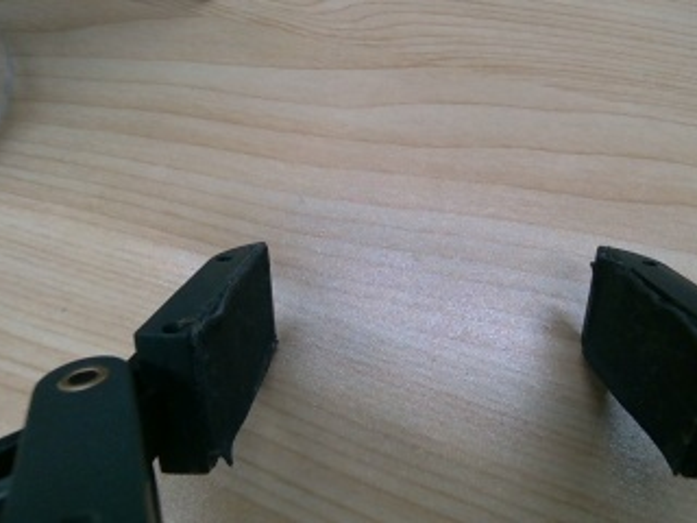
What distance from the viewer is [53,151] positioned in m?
0.138

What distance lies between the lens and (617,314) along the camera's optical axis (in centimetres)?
7.8

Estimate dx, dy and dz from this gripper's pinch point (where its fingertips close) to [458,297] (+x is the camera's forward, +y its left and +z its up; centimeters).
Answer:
(-0.3, -0.7, -0.2)

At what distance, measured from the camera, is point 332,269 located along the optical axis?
0.114 m

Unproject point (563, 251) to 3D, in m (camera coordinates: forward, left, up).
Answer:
(0.112, -0.053, 0.002)

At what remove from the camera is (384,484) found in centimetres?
9.1

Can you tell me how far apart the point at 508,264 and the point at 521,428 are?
0.038 m

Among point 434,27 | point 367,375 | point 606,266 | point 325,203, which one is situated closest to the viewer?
point 606,266

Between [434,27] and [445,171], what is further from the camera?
[434,27]

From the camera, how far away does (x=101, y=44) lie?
159 millimetres

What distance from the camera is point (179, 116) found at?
141mm

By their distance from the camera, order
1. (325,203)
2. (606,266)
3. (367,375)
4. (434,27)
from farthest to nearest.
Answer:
(434,27) > (325,203) > (367,375) > (606,266)

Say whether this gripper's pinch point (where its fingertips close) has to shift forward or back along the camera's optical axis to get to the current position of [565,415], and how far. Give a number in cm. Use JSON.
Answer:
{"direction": "back", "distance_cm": 1.7}

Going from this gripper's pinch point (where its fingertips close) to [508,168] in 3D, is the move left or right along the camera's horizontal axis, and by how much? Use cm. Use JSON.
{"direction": "right", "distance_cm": 2.4}

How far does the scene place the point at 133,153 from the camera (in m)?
0.136

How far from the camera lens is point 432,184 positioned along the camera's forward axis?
0.407 ft

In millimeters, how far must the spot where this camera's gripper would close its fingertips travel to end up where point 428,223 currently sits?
18

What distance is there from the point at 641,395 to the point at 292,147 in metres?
0.102

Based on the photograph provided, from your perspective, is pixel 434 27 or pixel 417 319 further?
pixel 434 27

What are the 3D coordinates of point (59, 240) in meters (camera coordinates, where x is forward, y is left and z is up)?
(0.124, 0.071, 0.005)

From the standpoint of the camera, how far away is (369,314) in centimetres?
10.8

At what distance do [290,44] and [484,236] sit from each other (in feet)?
0.297

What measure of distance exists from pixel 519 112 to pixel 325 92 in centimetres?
5.7

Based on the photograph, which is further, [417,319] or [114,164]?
[114,164]

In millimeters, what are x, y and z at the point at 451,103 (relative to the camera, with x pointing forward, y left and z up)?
(137, -31, 47)

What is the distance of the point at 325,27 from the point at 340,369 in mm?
114

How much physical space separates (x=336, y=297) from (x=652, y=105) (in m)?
0.110
